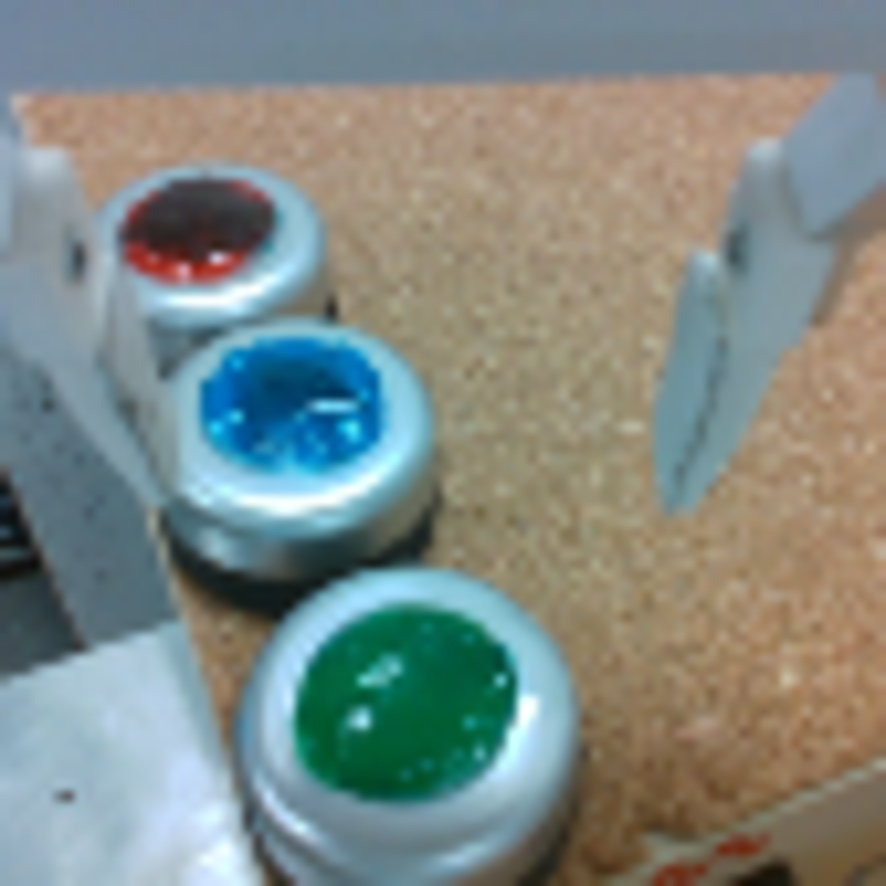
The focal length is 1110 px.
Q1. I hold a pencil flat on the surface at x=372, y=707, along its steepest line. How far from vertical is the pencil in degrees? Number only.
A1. 81

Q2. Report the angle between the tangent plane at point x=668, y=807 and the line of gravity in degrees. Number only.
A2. 90

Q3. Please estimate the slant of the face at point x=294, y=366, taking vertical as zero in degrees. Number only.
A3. 81

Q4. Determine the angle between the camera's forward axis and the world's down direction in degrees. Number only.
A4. 41

